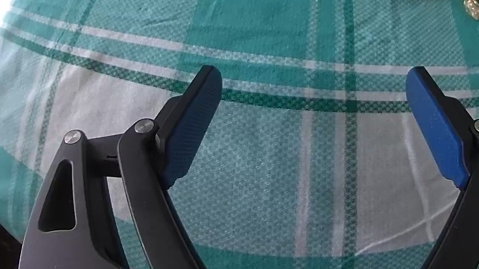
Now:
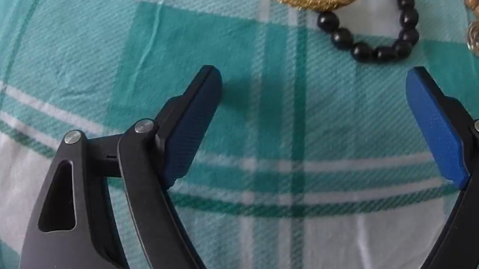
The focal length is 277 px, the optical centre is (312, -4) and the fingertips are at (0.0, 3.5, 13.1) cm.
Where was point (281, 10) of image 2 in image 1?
out of view
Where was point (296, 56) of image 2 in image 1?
out of view
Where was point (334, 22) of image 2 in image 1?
out of view
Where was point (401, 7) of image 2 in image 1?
out of view
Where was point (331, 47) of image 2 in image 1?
out of view
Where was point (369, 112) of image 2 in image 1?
[404, 29]
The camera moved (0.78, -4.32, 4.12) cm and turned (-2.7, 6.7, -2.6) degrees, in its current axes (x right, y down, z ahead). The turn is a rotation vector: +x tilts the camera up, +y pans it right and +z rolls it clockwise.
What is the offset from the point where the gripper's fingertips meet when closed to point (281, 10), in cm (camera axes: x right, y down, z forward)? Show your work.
In image 1: out of view, so can't triangulate
Depth by eye ~ 15.2 cm
Right of the camera = (x - centre x) * depth / focal length = (281 - 312) * 15.2 / 277 = -1.7 cm
Down from the camera = (y - centre y) * depth / focal length = (10 - (-4)) * 15.2 / 277 = 0.8 cm
Offset = (right, down, depth) - fingertips = (-1.7, 0.8, 15.2) - (0.0, 3.5, 13.1) = (-1.7, -2.7, 2.1) cm
Is that point where the fingertips would close? no
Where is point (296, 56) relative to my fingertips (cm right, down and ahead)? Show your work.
In image 1: out of view, so can't triangulate
Depth by eye ~ 13.8 cm
Right of the camera = (x - centre x) * depth / focal length = (296 - 312) * 13.8 / 277 = -0.8 cm
Down from the camera = (y - centre y) * depth / focal length = (56 - (-4)) * 13.8 / 277 = 3.0 cm
Offset = (right, down, depth) - fingertips = (-0.8, 3.0, 13.8) - (0.0, 3.5, 13.1) = (-0.8, -0.5, 0.7) cm
Is that point where the fingertips would close? maybe
